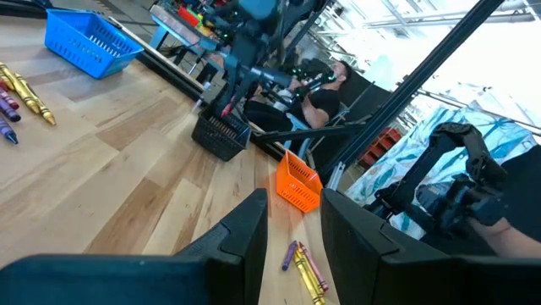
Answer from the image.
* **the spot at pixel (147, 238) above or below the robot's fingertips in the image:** Below.
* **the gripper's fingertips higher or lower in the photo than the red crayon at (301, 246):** Higher.
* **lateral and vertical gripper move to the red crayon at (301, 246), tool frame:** Right by 4.0 centimeters and down by 26.6 centimeters.
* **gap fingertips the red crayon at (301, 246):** 40.9 centimeters.
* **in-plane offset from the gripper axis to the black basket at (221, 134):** Left by 11.1 centimeters and down by 8.8 centimeters.
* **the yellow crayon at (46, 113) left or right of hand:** Left.
